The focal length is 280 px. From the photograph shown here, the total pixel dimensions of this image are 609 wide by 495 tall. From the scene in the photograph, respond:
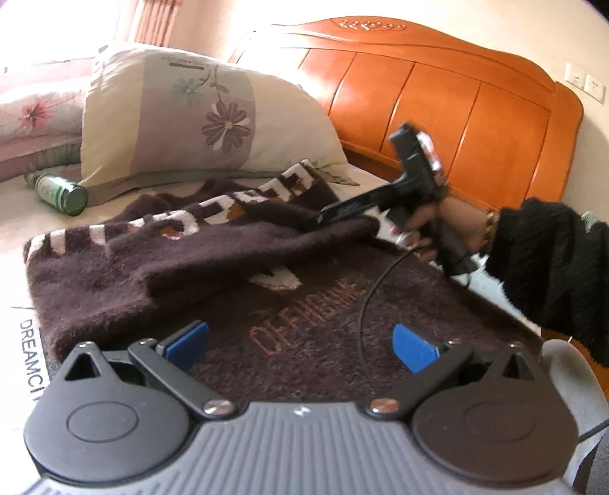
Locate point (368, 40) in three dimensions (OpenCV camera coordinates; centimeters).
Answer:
(26.7, -86.9, 88.4)

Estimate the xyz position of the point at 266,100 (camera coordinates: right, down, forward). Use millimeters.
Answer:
(-78, -339, 553)

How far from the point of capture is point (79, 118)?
0.42m

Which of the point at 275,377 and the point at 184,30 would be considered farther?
the point at 184,30

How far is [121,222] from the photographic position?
0.952 ft

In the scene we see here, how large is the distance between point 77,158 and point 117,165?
25.9 centimetres

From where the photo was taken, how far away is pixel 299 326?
245 mm

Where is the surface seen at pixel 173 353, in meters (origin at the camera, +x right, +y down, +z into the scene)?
(-0.048, 0.037, 0.095)

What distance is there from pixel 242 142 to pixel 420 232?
39.3cm

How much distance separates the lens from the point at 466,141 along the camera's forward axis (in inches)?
28.43

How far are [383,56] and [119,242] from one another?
107.8cm

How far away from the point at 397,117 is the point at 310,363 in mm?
905

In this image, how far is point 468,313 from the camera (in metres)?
0.32

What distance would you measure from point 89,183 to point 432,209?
480 mm

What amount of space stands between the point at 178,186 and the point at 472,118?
84.7cm

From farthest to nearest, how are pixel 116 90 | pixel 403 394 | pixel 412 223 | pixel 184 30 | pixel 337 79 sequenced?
pixel 184 30 → pixel 337 79 → pixel 116 90 → pixel 412 223 → pixel 403 394

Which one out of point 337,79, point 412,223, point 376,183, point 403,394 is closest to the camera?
point 403,394

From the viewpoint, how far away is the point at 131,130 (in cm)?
37.3

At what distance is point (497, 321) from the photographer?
316mm

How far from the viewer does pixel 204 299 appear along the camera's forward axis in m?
0.24

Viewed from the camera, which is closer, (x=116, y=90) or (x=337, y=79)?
(x=116, y=90)

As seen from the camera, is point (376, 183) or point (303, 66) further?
point (303, 66)

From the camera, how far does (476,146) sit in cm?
70.4
